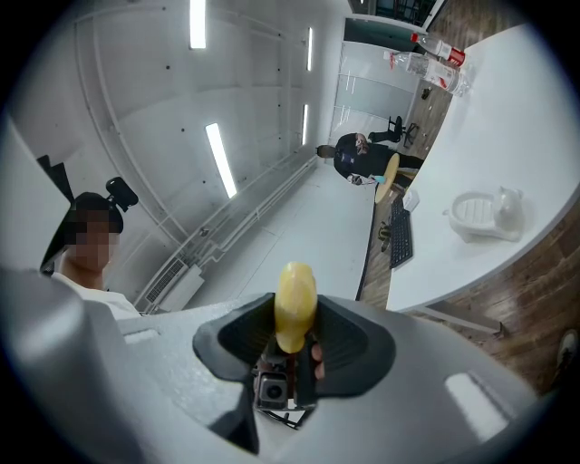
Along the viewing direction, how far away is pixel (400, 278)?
39.0 cm

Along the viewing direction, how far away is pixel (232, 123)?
226.9 cm

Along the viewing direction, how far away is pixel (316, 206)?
387.7 cm

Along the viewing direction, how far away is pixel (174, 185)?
180.2 cm

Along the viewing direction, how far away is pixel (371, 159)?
138.3 cm

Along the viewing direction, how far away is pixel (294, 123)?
387.5 cm

